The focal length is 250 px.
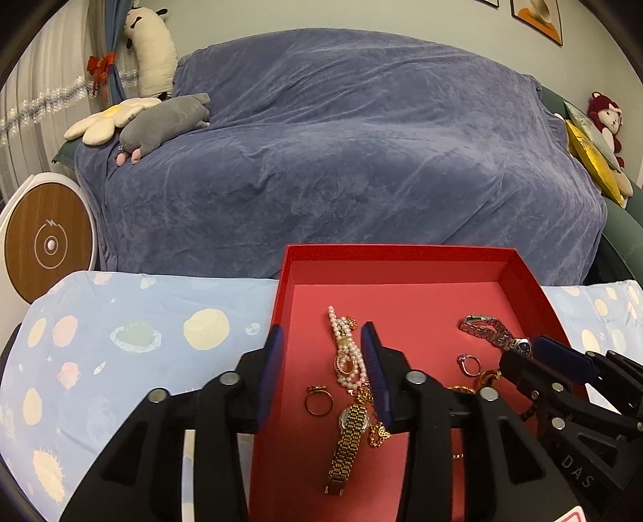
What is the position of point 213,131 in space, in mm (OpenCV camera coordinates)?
(-414, -522, 768)

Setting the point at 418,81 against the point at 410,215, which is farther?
the point at 418,81

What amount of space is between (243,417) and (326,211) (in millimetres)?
622

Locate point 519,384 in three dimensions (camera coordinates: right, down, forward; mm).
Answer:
(108, 63, 93)

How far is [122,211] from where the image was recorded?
0.677 m

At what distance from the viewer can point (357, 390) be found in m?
0.166

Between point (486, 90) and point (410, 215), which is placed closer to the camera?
point (410, 215)

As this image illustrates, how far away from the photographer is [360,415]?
148 millimetres

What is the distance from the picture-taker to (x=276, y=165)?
0.609m

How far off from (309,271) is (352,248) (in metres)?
0.046

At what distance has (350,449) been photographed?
128mm

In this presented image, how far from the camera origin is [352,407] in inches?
6.03

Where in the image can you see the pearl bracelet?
(347, 349)

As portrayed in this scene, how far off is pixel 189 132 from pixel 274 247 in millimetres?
642

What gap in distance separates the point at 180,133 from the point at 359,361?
3.451 ft

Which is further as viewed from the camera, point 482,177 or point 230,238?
point 230,238

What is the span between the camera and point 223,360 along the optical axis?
185 mm

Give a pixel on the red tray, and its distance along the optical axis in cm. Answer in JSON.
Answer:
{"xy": [402, 257], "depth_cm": 22.0}

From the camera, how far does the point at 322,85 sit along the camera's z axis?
785mm
